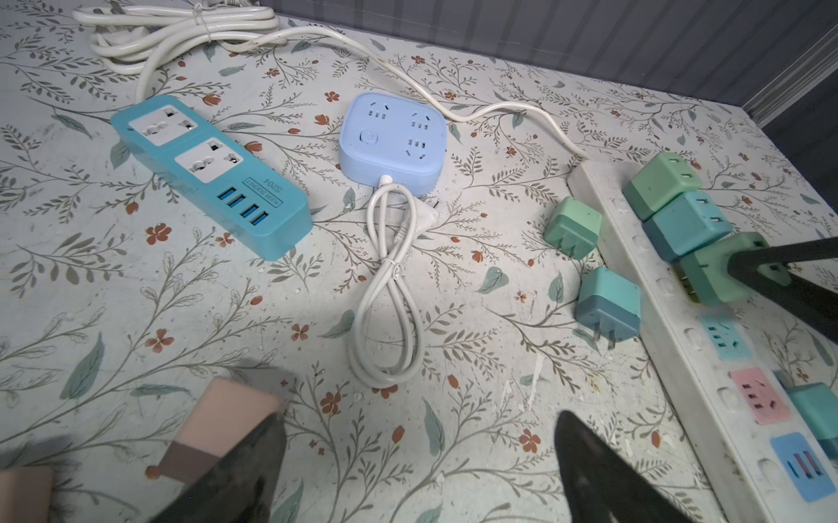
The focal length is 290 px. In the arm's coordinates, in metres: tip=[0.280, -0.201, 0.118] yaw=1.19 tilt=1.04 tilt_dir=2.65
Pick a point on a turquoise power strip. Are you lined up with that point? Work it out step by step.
Turquoise power strip: at (234, 188)
Going straight down, the gripper lands at: (383, 445)
Offset right in the image: about -0.122 m
Offset up in the image: about 0.151 m
Image right, in the arm's axes = (cos(yaw), sin(yaw)) = (cos(1.19), sin(1.19)) = (0.372, 0.928)
Image up, in the arm's axes = (-sin(yaw), cos(yaw)) = (-0.928, 0.372)
Move = offset right * image right + offset up * image up = -0.122 * (0.372, 0.928) + 0.151 * (-0.928, 0.372) = (-0.186, -0.057) m
Target = tip + move = (0.280, -0.201) + (-0.186, -0.057) = (0.094, -0.258) m
Length of the move = sqrt((-0.186)^2 + (-0.057)^2) = 0.195 m
Lined up (within 0.02 m)? 0.195 >= 0.02, so no
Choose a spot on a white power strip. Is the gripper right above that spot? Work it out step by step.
White power strip: at (760, 494)
Going straight down, the gripper lands at: (383, 445)
Offset right in the image: about 0.233 m
Offset up in the image: about -0.026 m
Image right, in the arm's axes = (cos(yaw), sin(yaw)) = (cos(1.19), sin(1.19)) = (0.372, 0.928)
Image up, in the arm's axes = (-sin(yaw), cos(yaw)) = (-0.928, 0.372)
Move = offset right * image right + offset up * image up = 0.233 * (0.372, 0.928) + (-0.026) * (-0.928, 0.372) = (0.111, 0.207) m
Target = tip + move = (0.280, -0.201) + (0.111, 0.207) = (0.391, 0.006) m
Length of the move = sqrt(0.111^2 + 0.207^2) = 0.235 m
Lined up (within 0.02 m)? 0.235 >= 0.02, so no
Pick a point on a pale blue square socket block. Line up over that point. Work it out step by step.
Pale blue square socket block: at (691, 222)
Going straight down, the gripper lands at: (383, 445)
Offset right in the image: about 0.234 m
Offset up in the image: about 0.144 m
Image right, in the arm's axes = (cos(yaw), sin(yaw)) = (cos(1.19), sin(1.19)) = (0.372, 0.928)
Image up, in the arm's axes = (-sin(yaw), cos(yaw)) = (-0.928, 0.372)
Move = offset right * image right + offset up * image up = 0.234 * (0.372, 0.928) + 0.144 * (-0.928, 0.372) = (-0.047, 0.271) m
Target = tip + move = (0.280, -0.201) + (-0.047, 0.271) = (0.233, 0.070) m
Length of the move = sqrt((-0.047)^2 + 0.271^2) = 0.275 m
Lined up to begin with (within 0.02 m)? 0.275 >= 0.02, so no
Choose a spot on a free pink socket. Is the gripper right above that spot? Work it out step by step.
Free pink socket: at (755, 380)
Going straight down, the gripper lands at: (383, 445)
Offset right in the image: about 0.277 m
Offset up in the image: about 0.039 m
Image right, in the arm's axes = (cos(yaw), sin(yaw)) = (cos(1.19), sin(1.19)) = (0.372, 0.928)
Image up, in the arm's axes = (-sin(yaw), cos(yaw)) = (-0.928, 0.372)
Move = offset right * image right + offset up * image up = 0.277 * (0.372, 0.928) + 0.039 * (-0.928, 0.372) = (0.067, 0.272) m
Target = tip + move = (0.280, -0.201) + (0.067, 0.272) = (0.347, 0.071) m
Length of the move = sqrt(0.067^2 + 0.272^2) = 0.280 m
Lined up (within 0.02 m)? 0.280 >= 0.02, so no
